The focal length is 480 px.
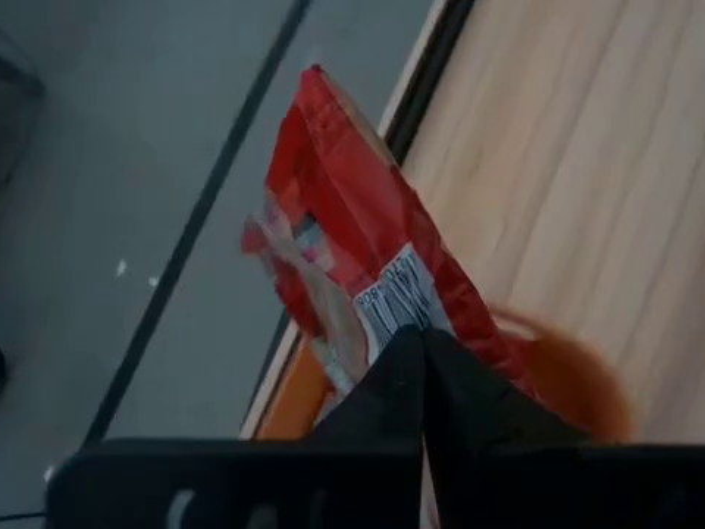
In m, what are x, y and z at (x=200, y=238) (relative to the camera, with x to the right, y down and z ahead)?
(-0.532, -0.091, 1.715)

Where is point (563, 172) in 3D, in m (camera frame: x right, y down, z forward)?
(0.172, -0.075, 0.377)

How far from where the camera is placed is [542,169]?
384 millimetres

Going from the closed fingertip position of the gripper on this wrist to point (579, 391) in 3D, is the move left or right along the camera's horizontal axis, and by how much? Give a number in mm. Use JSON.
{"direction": "right", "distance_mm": 109}

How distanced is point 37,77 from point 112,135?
769 mm

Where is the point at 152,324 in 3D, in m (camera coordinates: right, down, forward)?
(-0.691, 0.206, 1.689)

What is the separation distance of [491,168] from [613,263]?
12.6cm

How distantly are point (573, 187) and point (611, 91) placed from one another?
93 millimetres

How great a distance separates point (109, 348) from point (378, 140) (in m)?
1.86

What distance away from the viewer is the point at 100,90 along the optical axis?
2.23 m

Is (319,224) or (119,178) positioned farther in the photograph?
(119,178)

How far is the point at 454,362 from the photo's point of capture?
8.4 centimetres

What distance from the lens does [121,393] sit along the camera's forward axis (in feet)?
5.44

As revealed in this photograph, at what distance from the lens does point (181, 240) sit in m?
1.75

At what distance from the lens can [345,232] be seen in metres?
0.12

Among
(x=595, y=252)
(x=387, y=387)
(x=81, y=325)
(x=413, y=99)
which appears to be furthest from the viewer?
(x=81, y=325)

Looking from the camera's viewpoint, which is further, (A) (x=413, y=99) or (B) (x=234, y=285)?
(B) (x=234, y=285)

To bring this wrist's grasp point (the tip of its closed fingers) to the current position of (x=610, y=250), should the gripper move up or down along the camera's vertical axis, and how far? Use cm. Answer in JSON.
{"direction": "up", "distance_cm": 3.1}

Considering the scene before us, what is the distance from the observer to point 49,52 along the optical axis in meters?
2.51

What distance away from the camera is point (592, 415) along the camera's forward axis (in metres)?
0.25

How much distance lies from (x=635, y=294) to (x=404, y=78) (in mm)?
279

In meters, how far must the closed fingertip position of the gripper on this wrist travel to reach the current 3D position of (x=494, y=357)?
0.02

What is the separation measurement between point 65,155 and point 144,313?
0.97 metres

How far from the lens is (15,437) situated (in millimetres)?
1794

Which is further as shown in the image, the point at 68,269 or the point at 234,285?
the point at 68,269

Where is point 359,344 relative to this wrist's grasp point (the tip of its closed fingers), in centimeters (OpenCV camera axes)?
(-1.5, 0.1, 1.8)

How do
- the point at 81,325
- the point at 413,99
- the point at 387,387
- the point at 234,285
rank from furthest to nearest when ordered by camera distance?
the point at 81,325, the point at 234,285, the point at 413,99, the point at 387,387
